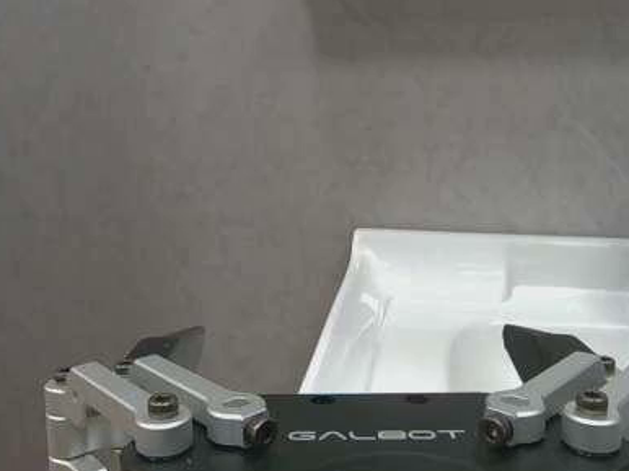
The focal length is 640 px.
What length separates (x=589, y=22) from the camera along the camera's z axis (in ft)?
2.537

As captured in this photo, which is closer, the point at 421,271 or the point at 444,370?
the point at 444,370

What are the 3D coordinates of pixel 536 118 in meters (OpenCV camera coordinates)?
(0.293, -0.155, 0.824)

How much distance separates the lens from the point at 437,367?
0.696 metres

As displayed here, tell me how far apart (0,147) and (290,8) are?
0.504 m

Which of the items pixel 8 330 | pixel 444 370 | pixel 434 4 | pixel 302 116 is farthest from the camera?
pixel 8 330

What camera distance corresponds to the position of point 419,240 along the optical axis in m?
0.886

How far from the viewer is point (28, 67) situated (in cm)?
93.0

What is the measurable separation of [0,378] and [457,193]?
837 millimetres

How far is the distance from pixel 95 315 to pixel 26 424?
27.1 cm

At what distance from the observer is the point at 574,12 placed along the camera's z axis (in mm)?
773

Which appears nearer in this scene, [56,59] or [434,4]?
[434,4]

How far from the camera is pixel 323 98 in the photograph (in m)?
0.868

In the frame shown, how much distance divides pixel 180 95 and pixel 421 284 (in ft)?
1.413

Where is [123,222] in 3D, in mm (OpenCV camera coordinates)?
(-294, -21, 986)

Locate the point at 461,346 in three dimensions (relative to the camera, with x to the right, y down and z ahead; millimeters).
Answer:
(172, 128, 750)

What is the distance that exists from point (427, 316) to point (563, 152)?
284 mm

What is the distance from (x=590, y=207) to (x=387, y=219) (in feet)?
0.902

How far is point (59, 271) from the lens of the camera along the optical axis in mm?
1033

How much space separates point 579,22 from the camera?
2.545 feet

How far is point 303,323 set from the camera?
38.85 inches

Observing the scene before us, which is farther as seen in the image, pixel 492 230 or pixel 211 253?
pixel 211 253

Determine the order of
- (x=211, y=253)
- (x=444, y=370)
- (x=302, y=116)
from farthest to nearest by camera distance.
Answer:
1. (x=211, y=253)
2. (x=302, y=116)
3. (x=444, y=370)
